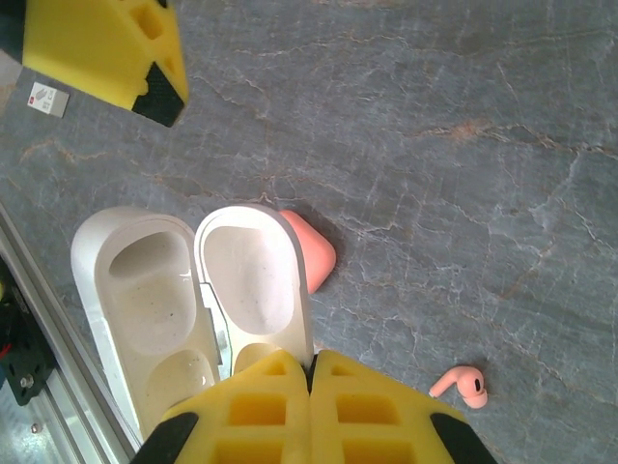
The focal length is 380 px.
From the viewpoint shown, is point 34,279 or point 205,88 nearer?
point 205,88

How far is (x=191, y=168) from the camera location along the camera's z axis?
338 millimetres

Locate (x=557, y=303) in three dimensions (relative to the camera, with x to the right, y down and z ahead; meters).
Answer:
(0.132, 0.040, 0.201)

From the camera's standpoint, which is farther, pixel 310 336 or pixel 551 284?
pixel 551 284

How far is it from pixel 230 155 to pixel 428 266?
0.609 feet

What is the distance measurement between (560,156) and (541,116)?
1.01 inches

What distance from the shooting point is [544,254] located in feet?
0.68

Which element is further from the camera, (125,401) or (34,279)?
(34,279)

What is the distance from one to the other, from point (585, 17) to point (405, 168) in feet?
0.42

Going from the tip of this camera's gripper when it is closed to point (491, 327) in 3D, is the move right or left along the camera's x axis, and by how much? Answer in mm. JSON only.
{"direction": "right", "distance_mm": 102}

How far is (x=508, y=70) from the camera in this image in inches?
8.85

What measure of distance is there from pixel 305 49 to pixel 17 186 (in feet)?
1.40

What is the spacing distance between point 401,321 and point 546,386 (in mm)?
83

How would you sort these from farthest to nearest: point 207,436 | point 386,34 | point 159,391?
point 386,34 > point 159,391 > point 207,436

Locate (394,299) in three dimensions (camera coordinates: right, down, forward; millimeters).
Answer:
(52, 45, 242)

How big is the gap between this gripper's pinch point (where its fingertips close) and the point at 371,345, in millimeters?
163

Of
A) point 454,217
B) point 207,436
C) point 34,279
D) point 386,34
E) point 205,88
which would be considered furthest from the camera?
point 34,279

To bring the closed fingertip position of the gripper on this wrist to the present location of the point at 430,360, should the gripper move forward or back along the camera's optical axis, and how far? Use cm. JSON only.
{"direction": "forward", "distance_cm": 13.5}

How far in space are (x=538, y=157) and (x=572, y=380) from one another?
0.12 m

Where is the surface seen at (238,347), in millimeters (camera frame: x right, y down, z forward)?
(-17, 26, 83)

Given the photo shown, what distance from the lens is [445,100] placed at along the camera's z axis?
240mm

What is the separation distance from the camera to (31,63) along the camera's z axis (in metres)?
0.11

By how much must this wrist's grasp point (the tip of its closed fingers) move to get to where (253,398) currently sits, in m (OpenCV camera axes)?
(-0.012, -0.003, -0.023)

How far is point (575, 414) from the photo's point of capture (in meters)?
0.19

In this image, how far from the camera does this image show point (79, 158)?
42.2cm

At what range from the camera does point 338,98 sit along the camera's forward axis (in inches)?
10.89

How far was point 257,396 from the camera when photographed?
0.07m
